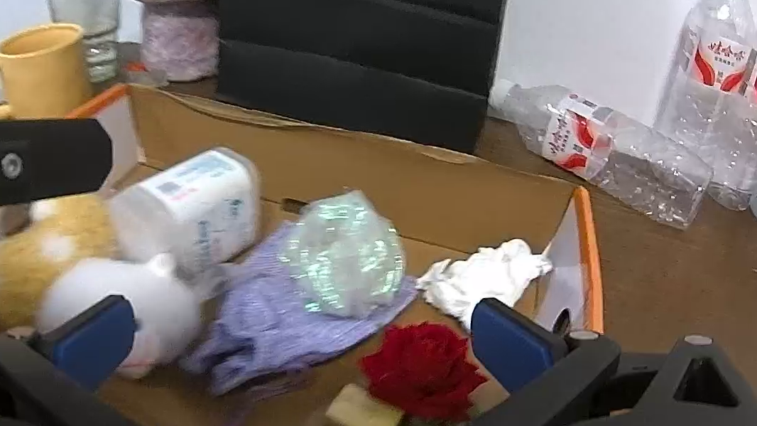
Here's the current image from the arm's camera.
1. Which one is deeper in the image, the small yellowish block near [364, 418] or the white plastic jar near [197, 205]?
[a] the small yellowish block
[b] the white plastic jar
[b] the white plastic jar
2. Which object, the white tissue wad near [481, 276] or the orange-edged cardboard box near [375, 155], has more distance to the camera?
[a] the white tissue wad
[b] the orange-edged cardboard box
[b] the orange-edged cardboard box
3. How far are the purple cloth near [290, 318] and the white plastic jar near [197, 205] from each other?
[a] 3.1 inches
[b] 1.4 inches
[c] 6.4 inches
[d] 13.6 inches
[a] 3.1 inches
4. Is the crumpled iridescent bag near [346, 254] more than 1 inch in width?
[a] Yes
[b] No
[a] Yes
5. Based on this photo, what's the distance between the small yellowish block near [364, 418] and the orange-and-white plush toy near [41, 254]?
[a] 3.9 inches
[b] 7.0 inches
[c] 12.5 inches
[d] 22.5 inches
[b] 7.0 inches
